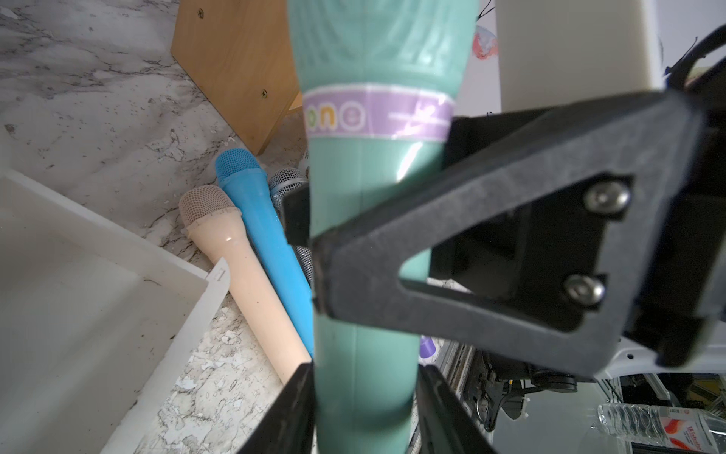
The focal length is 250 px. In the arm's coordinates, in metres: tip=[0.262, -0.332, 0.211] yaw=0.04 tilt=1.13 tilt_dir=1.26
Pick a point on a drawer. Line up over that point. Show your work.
Drawer: at (78, 314)
Going straight down, the gripper lands at: (366, 375)
Gap right in the picture ≈ -0.125 m
Gap up in the picture ≈ 0.043 m
Picture right, in the arm's axes = (cos(yaw), sin(yaw)) = (cos(0.04), sin(0.04)) = (0.999, 0.040)
Picture up, in the arm's axes = (-sin(yaw), cos(yaw)) = (-0.040, 0.999)
Move = gap right × picture right + gap up × picture up = -0.125 × (0.999, 0.040) + 0.043 × (-0.040, 0.999) = (-0.127, 0.038) m
Target = tip + move = (0.262, -0.332) + (-0.127, 0.038) = (0.135, -0.294) m
Length of the move = √((-0.127)² + 0.038²) = 0.133 m
Lined up already (within 0.02 m)? 0.133 ≥ 0.02, so no
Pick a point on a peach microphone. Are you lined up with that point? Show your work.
Peach microphone: at (252, 283)
Going straight down, the gripper lands at: (366, 375)
Gap right in the picture ≈ -0.020 m
Gap up in the picture ≈ 0.075 m
Picture right, in the arm's axes = (cos(yaw), sin(yaw)) = (cos(0.04), sin(0.04)) = (0.999, 0.040)
Picture up, in the arm's axes = (-sin(yaw), cos(yaw)) = (-0.040, 0.999)
Move = gap right × picture right + gap up × picture up = -0.020 × (0.999, 0.040) + 0.075 × (-0.040, 0.999) = (-0.023, 0.074) m
Target = tip + move = (0.262, -0.332) + (-0.023, 0.074) = (0.239, -0.258) m
Length of the move = √((-0.023)² + 0.074²) = 0.077 m
Lined up (within 0.02 m)? 0.077 ≥ 0.02, so no
